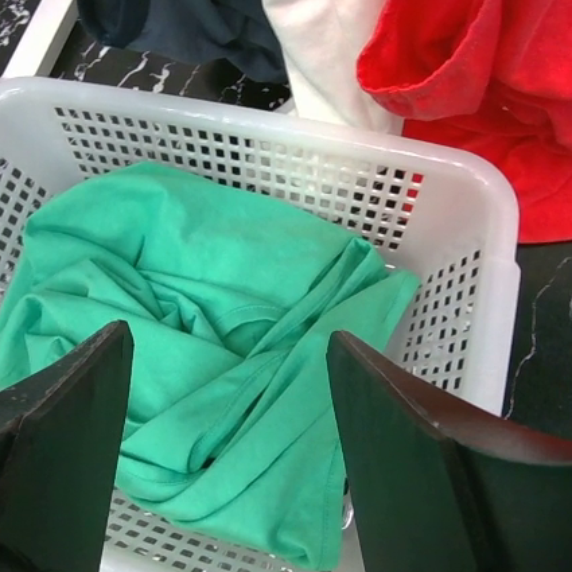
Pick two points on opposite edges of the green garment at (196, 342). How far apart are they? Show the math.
True size ≈ 19.9 cm
Endpoints: (143, 505), (247, 192)
Size in the image = √((247 - 143)² + (505 - 192)²) = 330 px
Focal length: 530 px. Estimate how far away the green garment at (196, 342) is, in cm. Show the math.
Depth = focal length × true size / size in the image = 530 × 19.9 / 330 = 32.0 cm
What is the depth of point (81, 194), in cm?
34.8
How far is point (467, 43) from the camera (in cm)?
21.2
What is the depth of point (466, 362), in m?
0.267
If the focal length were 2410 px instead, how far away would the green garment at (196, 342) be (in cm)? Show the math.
Depth = focal length × true size / size in the image = 2410 × 19.9 / 330 = 145.3 cm
